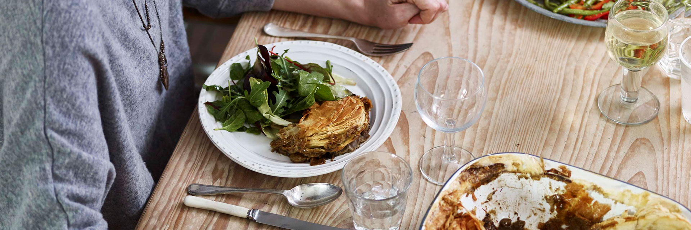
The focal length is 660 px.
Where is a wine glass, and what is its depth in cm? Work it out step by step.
Position in the image: (449, 110)
Opposite edges: (439, 184), (455, 56)
Span in the image = √((455 − 439)² + (184 − 56)²) = 129 px
Real span ≈ 15.3 cm
Depth = focal length × real span ÷ span in the image = 660 × 15.3 ÷ 129 = 78.3 cm
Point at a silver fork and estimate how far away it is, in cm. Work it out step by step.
Position in the image: (358, 41)
Opposite edges: (264, 27), (412, 45)
Span in the image = √((412 − 264)² + (45 − 27)²) = 149 px
Real span ≈ 21.8 cm
Depth = focal length × real span ÷ span in the image = 660 × 21.8 ÷ 149 = 96.6 cm
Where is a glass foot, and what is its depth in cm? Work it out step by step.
Position in the image: (627, 108)
Opposite edges: (597, 103), (658, 110)
Span in the image = √((658 − 597)² + (110 − 103)²) = 61 px
Real span ≈ 7.9 cm
Depth = focal length × real span ÷ span in the image = 660 × 7.9 ÷ 61 = 85.5 cm
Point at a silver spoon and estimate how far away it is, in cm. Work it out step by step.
Position in the image: (292, 195)
Opposite edges: (187, 188), (342, 193)
Span in the image = √((342 − 187)² + (193 − 188)²) = 155 px
Real span ≈ 18.3 cm
Depth = focal length × real span ÷ span in the image = 660 × 18.3 ÷ 155 = 77.9 cm
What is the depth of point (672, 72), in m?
0.88
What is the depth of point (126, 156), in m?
0.80
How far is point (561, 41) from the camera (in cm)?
95.6
